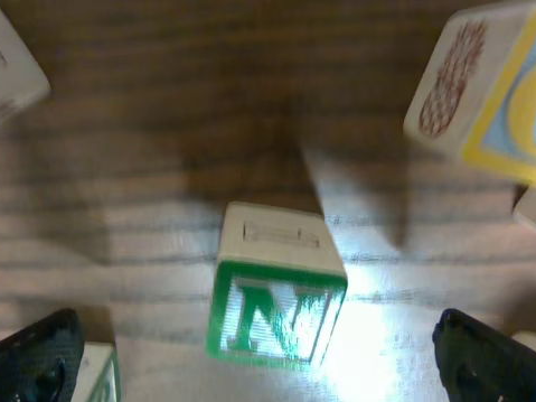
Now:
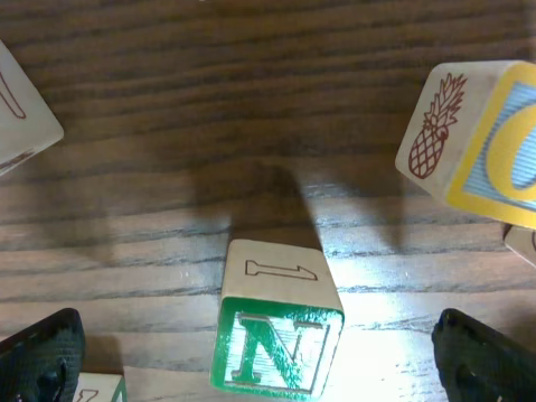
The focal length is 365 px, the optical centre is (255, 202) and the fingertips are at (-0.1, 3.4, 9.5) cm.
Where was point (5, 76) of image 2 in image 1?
out of view
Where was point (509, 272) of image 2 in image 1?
[517, 245]
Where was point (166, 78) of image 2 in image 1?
[160, 27]
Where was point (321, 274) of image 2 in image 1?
[323, 241]
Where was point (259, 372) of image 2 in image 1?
[256, 340]
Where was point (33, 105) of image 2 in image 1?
[13, 51]
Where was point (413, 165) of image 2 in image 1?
[424, 124]
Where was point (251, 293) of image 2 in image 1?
[249, 259]
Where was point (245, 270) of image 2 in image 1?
[243, 234]
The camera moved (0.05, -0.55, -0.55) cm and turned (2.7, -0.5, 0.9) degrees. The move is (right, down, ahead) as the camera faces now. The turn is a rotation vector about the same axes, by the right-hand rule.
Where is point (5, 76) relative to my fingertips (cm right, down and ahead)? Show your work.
Same point in image 1: out of view, so can't triangulate
Depth: about 8.7 cm
Right of the camera = (x - centre x) * depth / focal length = (5 - 255) * 8.7 / 365 = -6.0 cm
Down from the camera = (y - centre y) * depth / focal length = (76 - 202) * 8.7 / 365 = -3.0 cm
From the fingertips = (right, down, depth) - fingertips = (-6.0, -3.0, 8.7) - (-0.1, 3.4, 9.5) = (-5.9, -6.4, -0.8) cm
Between the fingers? no
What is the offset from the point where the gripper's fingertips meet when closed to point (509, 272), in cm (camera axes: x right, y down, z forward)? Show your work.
Same point in image 1: (517, 245)
Lens distortion: small
Without the rotation = (517, 245) rotated by (-2.7, 0.5, -0.9) degrees = (524, 259)
Disparity in x = 524 - 509 = 15 px
Pixels from centre = 524 - 255 = 269 px
Depth = (focal length * move right - pixels from centre * move ahead) / disparity = (365 * 0.05 - 269 * (-0.55)) / 15 = (18.25 - (-147.95)) / 15 = 166.2 / 15 = 11.1 cm
Right of the camera = (x - centre x) * depth / focal length = (509 - 255) * 11.1 / 365 = 7.7 cm
Down from the camera = (y - centre y) * depth / focal length = (272 - 202) * 11.1 / 365 = 2.1 cm
From the fingertips = (right, down, depth) - fingertips = (7.7, 2.1, 11.1) - (-0.1, 3.4, 9.5) = (7.8, -1.3, 1.6) cm
Between the fingers? no
